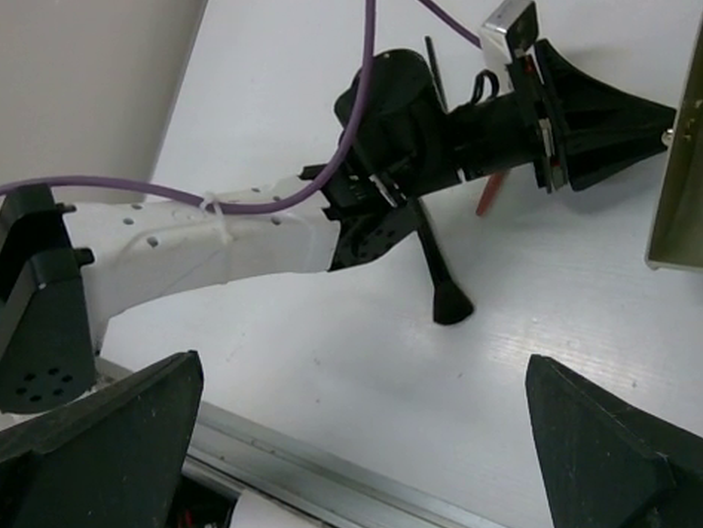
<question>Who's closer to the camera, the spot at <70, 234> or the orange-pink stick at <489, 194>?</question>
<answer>the spot at <70, 234></answer>
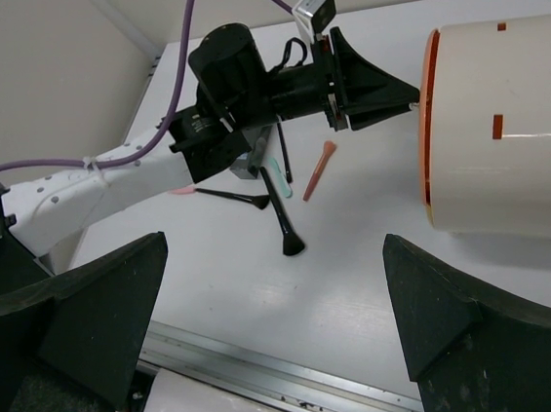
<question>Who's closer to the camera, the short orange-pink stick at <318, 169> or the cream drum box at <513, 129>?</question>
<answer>the cream drum box</answer>
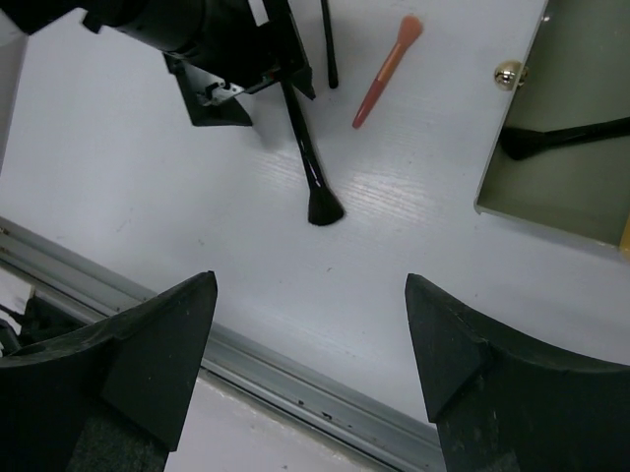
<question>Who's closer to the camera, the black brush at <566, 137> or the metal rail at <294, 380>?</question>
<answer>the black brush</answer>
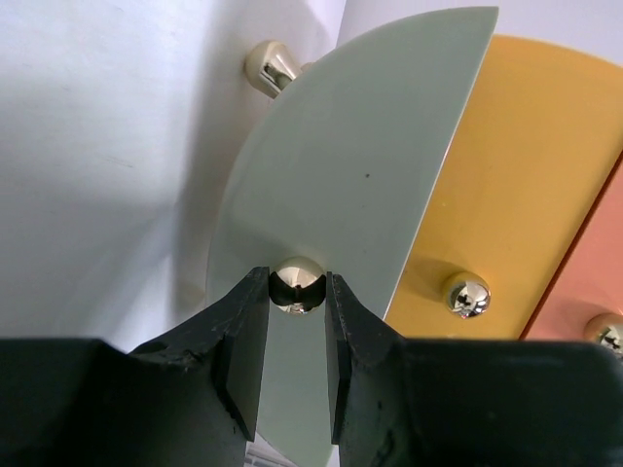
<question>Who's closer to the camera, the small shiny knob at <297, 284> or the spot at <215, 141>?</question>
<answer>the small shiny knob at <297, 284></answer>
